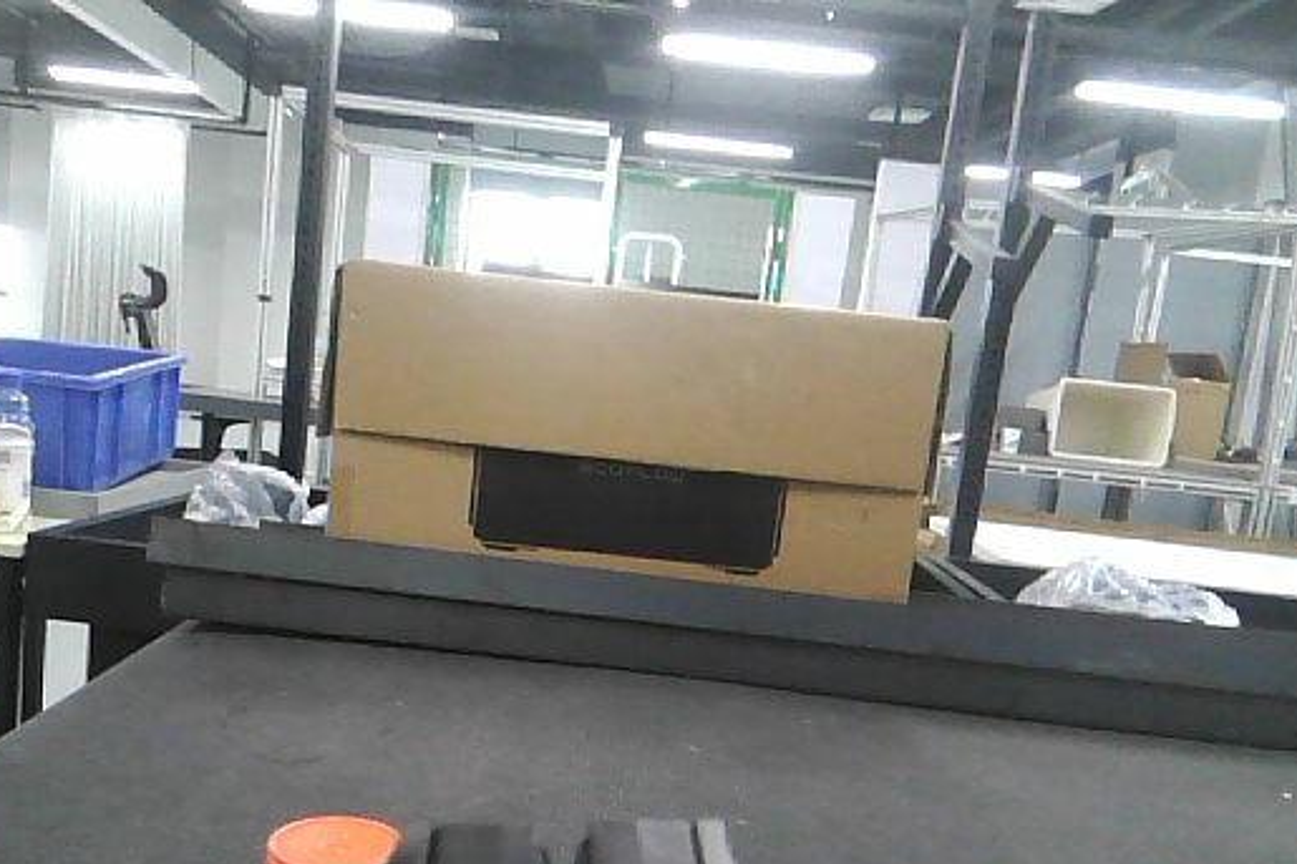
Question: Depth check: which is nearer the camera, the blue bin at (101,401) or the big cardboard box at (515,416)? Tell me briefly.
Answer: Should be the big cardboard box.

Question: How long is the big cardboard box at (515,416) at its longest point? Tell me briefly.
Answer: I make the big cardboard box at (515,416) about 0.46 m.

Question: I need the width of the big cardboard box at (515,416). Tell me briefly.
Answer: 0.21 m, roughly.

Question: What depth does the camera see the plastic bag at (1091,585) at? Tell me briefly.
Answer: Around 1.63 m.

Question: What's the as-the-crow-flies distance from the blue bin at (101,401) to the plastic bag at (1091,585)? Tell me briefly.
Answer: Close to 1.29 m.

